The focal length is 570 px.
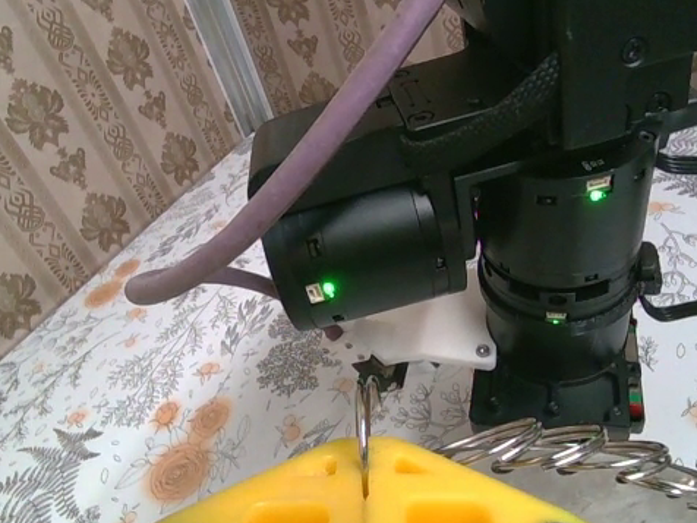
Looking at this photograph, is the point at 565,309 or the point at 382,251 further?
the point at 565,309

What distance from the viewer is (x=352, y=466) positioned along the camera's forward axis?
80 millimetres

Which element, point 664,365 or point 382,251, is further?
point 664,365

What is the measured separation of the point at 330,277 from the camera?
0.173 m

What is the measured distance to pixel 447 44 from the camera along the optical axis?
0.666 metres

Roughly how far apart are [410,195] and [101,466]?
0.337 m

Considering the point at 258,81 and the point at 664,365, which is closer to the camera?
the point at 664,365

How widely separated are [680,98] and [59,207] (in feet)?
2.036

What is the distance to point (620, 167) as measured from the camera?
0.158 m

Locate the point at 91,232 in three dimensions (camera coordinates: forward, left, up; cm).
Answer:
(65.2, 29.4, 3.4)

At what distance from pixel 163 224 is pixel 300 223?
1.767 feet

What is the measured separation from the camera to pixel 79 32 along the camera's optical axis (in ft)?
2.049

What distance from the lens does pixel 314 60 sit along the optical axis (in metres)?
0.765

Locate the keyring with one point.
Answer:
(568, 450)

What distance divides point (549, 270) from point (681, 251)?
27.4 centimetres

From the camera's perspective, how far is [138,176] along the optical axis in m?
0.703

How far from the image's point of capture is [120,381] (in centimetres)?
46.2

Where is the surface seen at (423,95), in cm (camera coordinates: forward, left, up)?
(16.7, -2.2, 4.9)
